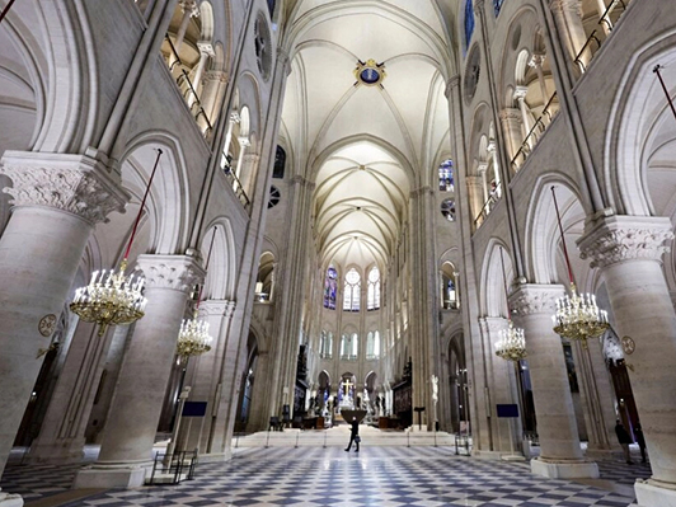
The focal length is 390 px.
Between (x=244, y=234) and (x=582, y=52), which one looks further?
(x=244, y=234)

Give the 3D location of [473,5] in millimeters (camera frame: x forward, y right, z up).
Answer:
(13908, 4913, 8948)

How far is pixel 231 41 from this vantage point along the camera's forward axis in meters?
10.5

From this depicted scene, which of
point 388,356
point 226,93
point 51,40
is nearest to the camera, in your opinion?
point 51,40

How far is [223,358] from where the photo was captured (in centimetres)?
1039

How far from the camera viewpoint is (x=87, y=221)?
5.15 metres

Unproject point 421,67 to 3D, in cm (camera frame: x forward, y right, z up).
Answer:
(2161, 467, 1031)

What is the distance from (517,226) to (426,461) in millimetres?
6366

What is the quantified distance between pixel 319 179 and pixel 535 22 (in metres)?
21.1

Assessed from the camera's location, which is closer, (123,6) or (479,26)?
(123,6)

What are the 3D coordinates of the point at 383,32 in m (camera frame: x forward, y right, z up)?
(20.18, 2.37, 11.39)

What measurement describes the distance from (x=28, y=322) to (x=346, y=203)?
1192 inches

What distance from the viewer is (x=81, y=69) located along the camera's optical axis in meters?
5.19

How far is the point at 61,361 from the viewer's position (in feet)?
50.6

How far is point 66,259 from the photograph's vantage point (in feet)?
16.0

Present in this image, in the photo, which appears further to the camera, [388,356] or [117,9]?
[388,356]

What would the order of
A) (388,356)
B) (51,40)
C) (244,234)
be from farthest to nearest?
1. (388,356)
2. (244,234)
3. (51,40)

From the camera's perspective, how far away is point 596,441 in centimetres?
1199

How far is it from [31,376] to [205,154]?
578 centimetres

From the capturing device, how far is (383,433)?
57.0 ft

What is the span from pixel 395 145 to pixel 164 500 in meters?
23.5

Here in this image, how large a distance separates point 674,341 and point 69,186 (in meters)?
7.82

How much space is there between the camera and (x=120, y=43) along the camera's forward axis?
5850mm
